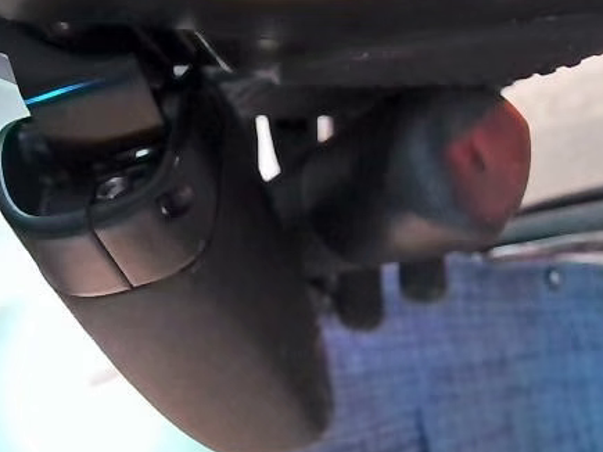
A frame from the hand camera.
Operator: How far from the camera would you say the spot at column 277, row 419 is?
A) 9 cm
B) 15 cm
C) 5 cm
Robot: A) 9 cm
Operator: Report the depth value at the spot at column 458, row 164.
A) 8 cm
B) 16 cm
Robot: A) 8 cm
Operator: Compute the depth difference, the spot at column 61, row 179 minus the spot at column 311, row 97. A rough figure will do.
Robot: -3 cm
